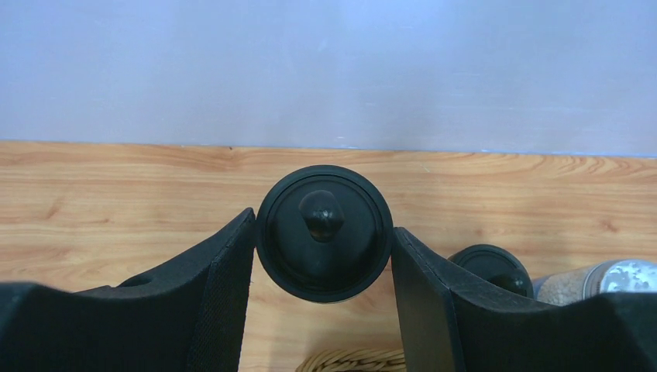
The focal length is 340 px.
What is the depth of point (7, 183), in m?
0.365
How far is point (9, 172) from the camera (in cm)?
36.9
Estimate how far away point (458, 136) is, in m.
0.368
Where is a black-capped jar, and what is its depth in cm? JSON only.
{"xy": [323, 233], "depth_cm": 11.9}
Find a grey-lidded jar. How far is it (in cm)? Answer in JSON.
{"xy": [620, 277], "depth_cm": 19.6}
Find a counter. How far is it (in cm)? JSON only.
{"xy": [117, 201], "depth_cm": 36.1}
